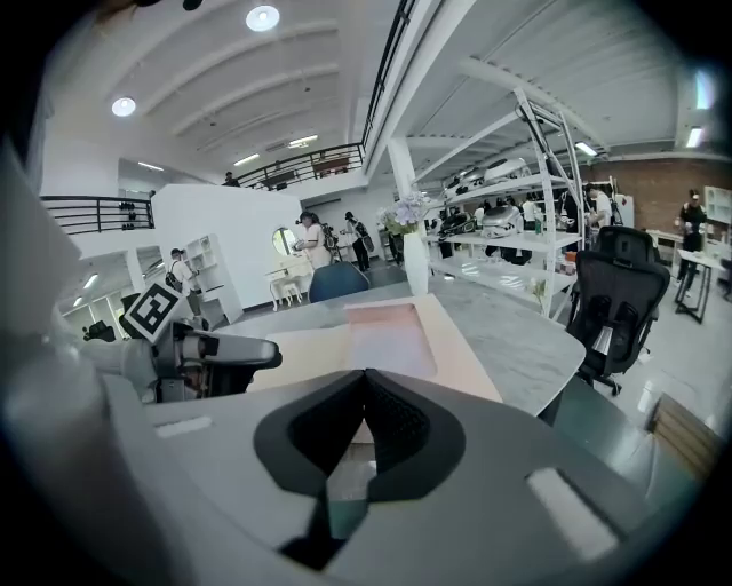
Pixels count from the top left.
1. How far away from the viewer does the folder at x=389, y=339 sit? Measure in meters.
approximately 0.368 meters
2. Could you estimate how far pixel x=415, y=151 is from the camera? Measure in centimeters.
approximately 305.1 centimeters
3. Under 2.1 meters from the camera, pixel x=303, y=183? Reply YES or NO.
NO
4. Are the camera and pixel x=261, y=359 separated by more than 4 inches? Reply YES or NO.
YES
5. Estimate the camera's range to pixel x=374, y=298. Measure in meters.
approximately 0.673 meters
